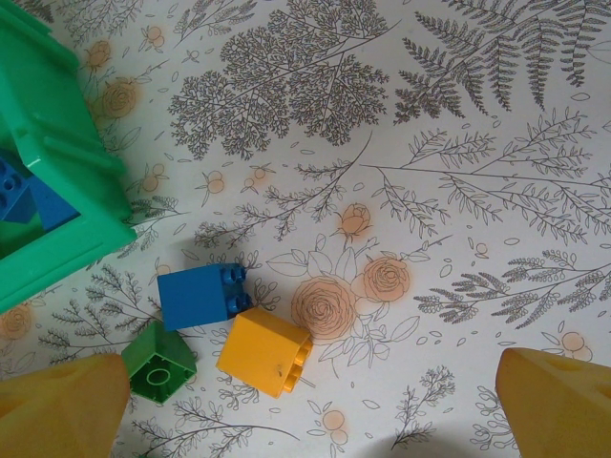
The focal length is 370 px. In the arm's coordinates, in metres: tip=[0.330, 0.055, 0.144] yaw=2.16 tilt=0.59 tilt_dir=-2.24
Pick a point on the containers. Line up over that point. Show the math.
Containers: at (76, 162)
Going straight down, the gripper lands at: (355, 314)
Gap right in the picture ≈ -0.146 m
Gap up in the picture ≈ 0.087 m
Picture right, in the arm's axes = (cos(yaw), sin(yaw)) = (cos(2.16), sin(2.16)) = (-0.556, 0.831)
Picture up, in the arm's axes = (-sin(yaw), cos(yaw)) = (-0.831, -0.556)
Move = gap right · picture right + gap up · picture up = -0.146 · (-0.556, 0.831) + 0.087 · (-0.831, -0.556) = (0.009, -0.170) m
Target = tip + move = (0.330, 0.055) + (0.009, -0.170) = (0.339, -0.115) m
Distance to move = √(0.009² + (-0.170)²) = 0.170 m
Lined up already (within 0.02 m)? 0.170 ≥ 0.02, so no
